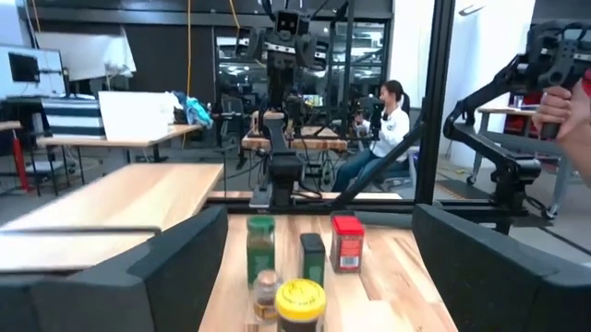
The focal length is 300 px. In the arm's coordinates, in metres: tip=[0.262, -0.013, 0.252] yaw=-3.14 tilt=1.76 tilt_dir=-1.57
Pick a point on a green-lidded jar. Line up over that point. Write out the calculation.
Green-lidded jar: pixel (261, 222)
Going straight down, the gripper lands: below the image
Error right in the image ≈ -0.066 m
Error up in the image ≈ 0.331 m
Image right, in the arm's axes = (cos(yaw), sin(yaw)) = (cos(-3.14), sin(-3.14)) = (-1.000, -0.002)
Image up, in the arm's axes = (-sin(yaw), cos(yaw)) = (0.002, -1.000)
Move = error right · image right + error up · image up = -0.066 · (-1.000, -0.002) + 0.331 · (0.002, -1.000) = (0.067, -0.331) m
New position = tip + move = (0.262, -0.013) + (0.067, -0.331) = (0.329, -0.344) m
Length of the move = √(0.067² + (-0.331)²) = 0.338 m
Lined up before moving (within 0.02 m)? 0.338 ≥ 0.02, so no
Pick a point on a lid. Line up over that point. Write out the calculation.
Lid: pixel (300, 296)
Going straight down, the gripper lands: below the image
Error right in the image ≈ -0.008 m
Error up in the image ≈ 0.158 m
Image right, in the arm's axes = (cos(yaw), sin(yaw)) = (cos(-3.14), sin(-3.14)) = (-1.000, -0.002)
Image up, in the arm's axes = (-sin(yaw), cos(yaw)) = (0.002, -1.000)
Move = error right · image right + error up · image up = -0.008 · (-1.000, -0.002) + 0.158 · (0.002, -1.000) = (0.008, -0.158) m
New position = tip + move = (0.262, -0.013) + (0.008, -0.158) = (0.270, -0.171) m
Length of the move = √(0.008² + (-0.158)²) = 0.158 m
Lined up before moving (within 0.02 m)? 0.158 ≥ 0.02, so no
